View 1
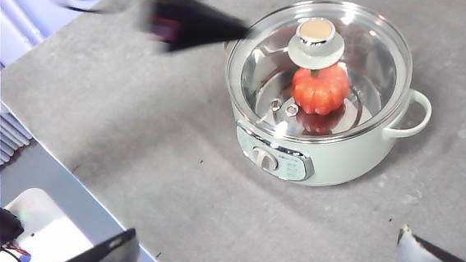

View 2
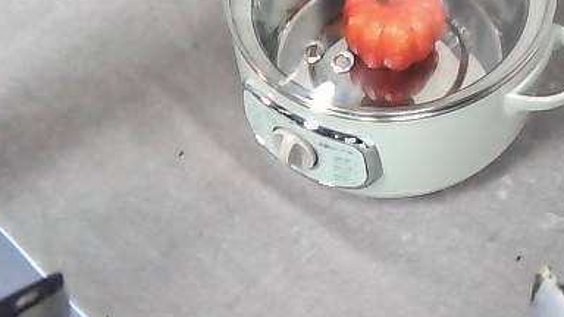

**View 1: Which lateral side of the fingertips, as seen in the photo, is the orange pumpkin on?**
Right

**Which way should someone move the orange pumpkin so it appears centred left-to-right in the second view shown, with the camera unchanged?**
Left

